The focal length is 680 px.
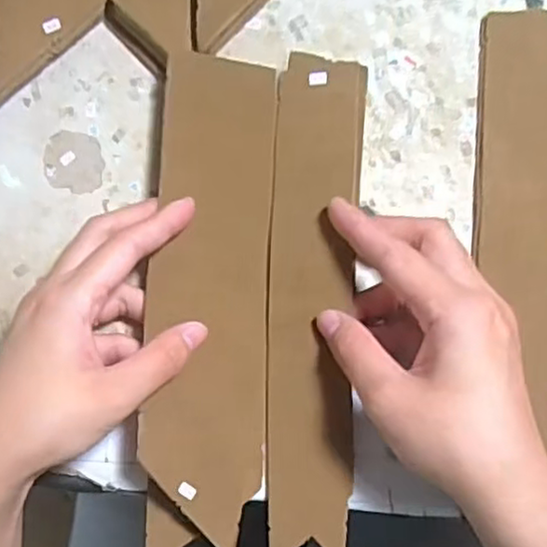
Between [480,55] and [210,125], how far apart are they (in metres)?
0.14

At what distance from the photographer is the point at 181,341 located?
0.29m

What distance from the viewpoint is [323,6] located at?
0.38 meters

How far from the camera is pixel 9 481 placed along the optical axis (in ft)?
0.82

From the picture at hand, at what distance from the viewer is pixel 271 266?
33.2cm

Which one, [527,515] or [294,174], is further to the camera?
[294,174]

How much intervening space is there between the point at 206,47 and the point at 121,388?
0.590 feet

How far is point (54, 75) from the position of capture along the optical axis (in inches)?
14.24

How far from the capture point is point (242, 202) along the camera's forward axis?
336 millimetres

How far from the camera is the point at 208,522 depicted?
0.975ft

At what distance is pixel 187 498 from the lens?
293mm

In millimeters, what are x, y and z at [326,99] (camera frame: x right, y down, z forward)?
(23, -82, 359)

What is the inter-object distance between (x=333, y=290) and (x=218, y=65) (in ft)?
0.41

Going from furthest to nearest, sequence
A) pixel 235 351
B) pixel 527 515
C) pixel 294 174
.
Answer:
pixel 294 174 > pixel 235 351 > pixel 527 515

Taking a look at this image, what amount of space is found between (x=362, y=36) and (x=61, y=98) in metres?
0.15

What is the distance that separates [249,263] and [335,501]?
0.390 feet

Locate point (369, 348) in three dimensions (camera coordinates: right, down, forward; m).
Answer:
(0.039, 0.033, 0.290)

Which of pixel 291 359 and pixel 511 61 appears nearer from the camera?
pixel 291 359

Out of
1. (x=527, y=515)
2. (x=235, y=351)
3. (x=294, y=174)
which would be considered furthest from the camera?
(x=294, y=174)

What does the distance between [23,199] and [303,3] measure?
6.80 inches

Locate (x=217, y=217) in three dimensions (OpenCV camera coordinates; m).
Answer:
(-0.028, -0.025, 0.330)

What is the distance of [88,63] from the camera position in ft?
1.19
